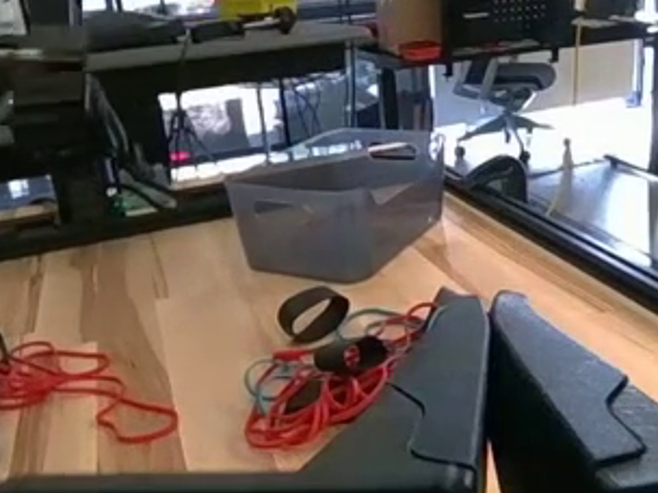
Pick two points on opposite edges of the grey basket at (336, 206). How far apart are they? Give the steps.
Real size ≈ 19.4 cm
Opposite edges: (232, 206), (440, 206)
Size in pixels = 440 - 232 = 208 px
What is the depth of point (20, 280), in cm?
61.9
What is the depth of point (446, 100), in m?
3.671
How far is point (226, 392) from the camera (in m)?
0.432
